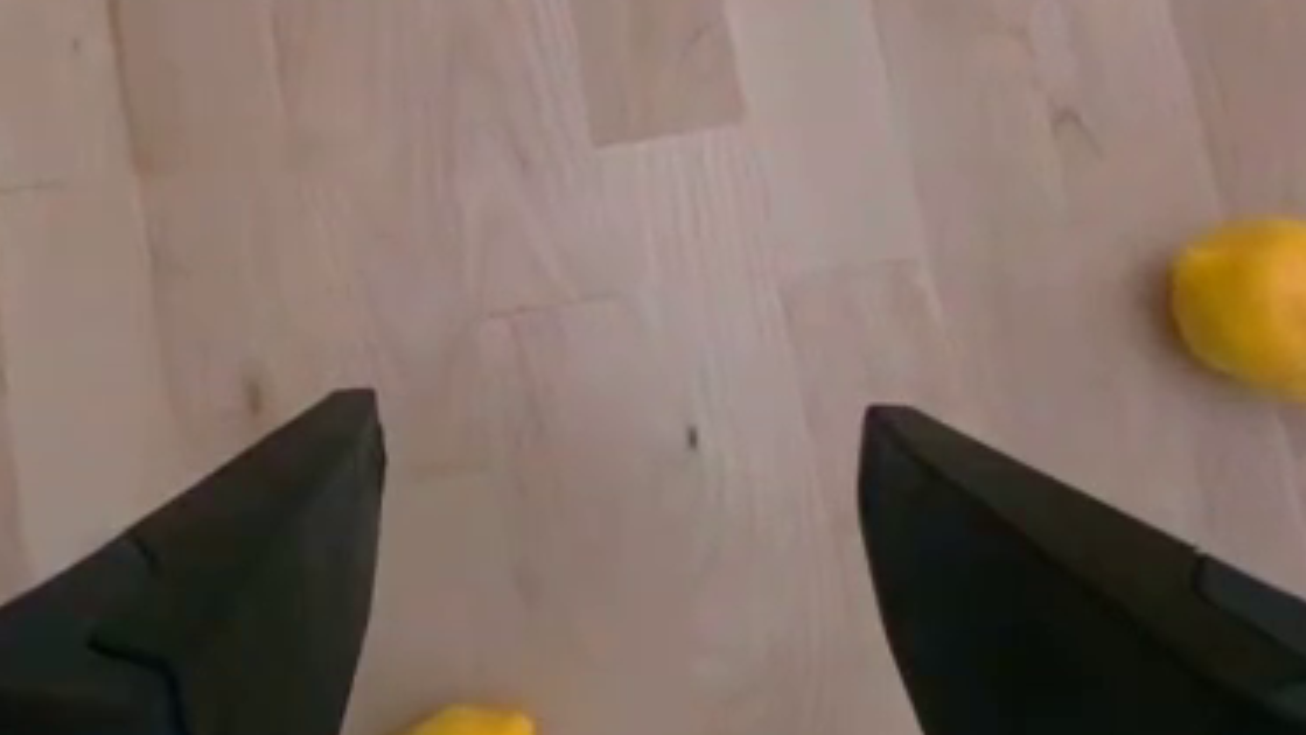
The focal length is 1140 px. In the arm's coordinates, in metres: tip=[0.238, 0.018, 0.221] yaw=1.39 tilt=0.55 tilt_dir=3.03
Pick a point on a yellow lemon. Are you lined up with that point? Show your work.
Yellow lemon: at (1304, 299)
Where the gripper would land: (601, 454)
Error right in the picture ≈ 0.186 m
Error up in the picture ≈ 0.040 m
Picture right, in the arm's axes = (cos(yaw), sin(yaw)) = (cos(1.39), sin(1.39)) = (0.180, 0.984)
Picture up, in the arm's axes = (-sin(yaw), cos(yaw)) = (-0.984, 0.180)
Move = error right · picture right + error up · picture up = 0.186 · (0.180, 0.984) + 0.040 · (-0.984, 0.180) = (-0.006, 0.190) m
Goal = tip + move = (0.238, 0.018) + (-0.006, 0.190) = (0.232, 0.208) m
Length of the move = √((-0.006)² + 0.190²) = 0.190 m
Lined up (within 0.02 m)? 0.190 ≥ 0.02, so no
